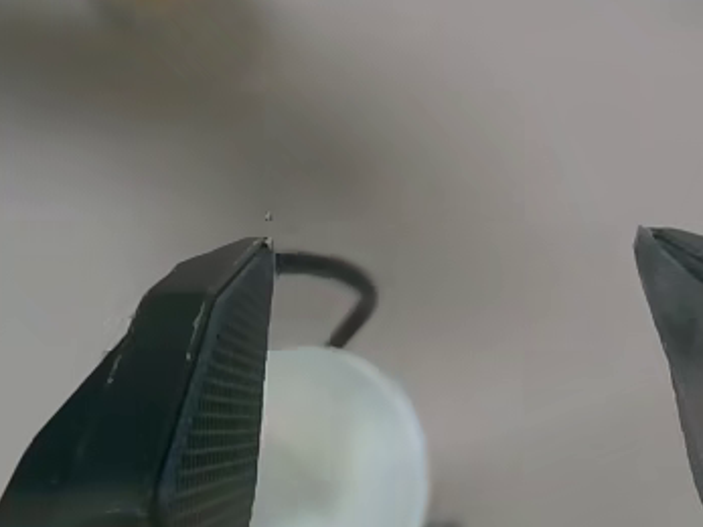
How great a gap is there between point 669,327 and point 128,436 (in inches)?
2.39

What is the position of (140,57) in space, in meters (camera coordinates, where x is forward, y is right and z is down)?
(0.368, -0.098, -0.096)

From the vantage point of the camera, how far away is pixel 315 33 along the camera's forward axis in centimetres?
40.1

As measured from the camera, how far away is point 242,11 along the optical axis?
39.3 centimetres

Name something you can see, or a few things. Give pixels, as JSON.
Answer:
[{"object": "holder", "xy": [363, 294]}]

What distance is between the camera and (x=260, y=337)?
9.2 cm

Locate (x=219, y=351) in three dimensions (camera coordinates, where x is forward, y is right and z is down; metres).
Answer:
(0.075, -0.012, 0.008)

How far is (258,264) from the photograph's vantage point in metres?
0.091

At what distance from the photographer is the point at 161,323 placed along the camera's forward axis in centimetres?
7.5

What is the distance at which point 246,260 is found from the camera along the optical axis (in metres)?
0.089

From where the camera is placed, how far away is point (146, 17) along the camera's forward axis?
1.235ft

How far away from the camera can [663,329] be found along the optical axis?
0.095m
